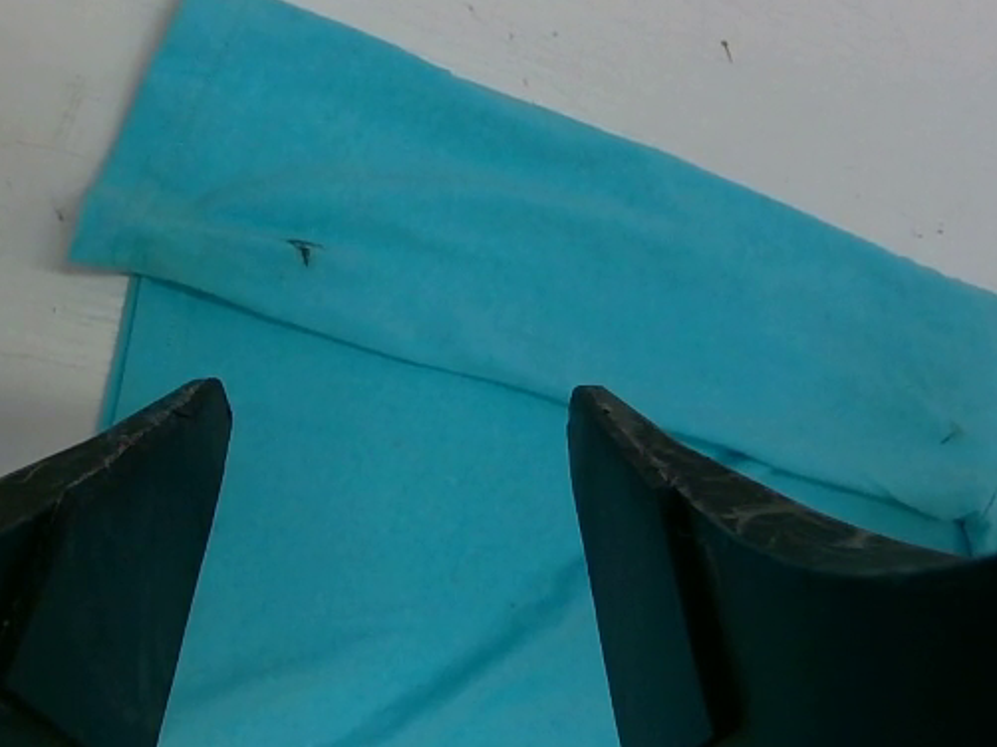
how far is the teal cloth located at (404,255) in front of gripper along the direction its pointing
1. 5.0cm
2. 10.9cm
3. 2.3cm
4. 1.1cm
2
